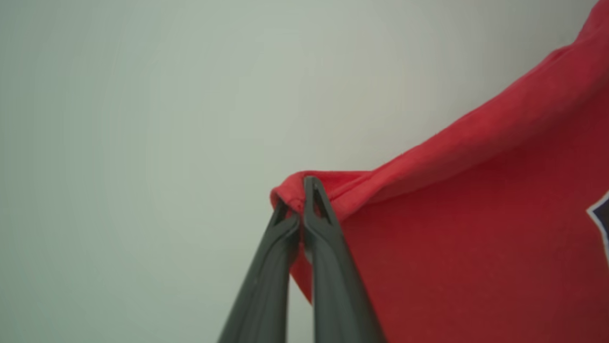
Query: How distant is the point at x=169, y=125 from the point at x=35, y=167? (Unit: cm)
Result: Roughly 22.9 cm.
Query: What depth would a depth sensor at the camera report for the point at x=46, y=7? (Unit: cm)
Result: The point at x=46, y=7 sits about 40.0 cm away.
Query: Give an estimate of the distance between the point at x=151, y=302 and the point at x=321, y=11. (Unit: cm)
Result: roughly 55.3 cm
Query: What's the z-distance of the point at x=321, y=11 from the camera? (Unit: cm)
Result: I'd say 44.2 cm.
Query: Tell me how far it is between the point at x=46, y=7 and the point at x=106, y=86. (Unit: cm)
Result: Just about 17.5 cm.
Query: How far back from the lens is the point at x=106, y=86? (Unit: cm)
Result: Estimated at 40.8 cm.
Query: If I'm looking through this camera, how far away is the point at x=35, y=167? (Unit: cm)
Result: Roughly 39.0 cm from the viewpoint.
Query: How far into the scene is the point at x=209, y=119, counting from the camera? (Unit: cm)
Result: It's about 42.3 cm away.
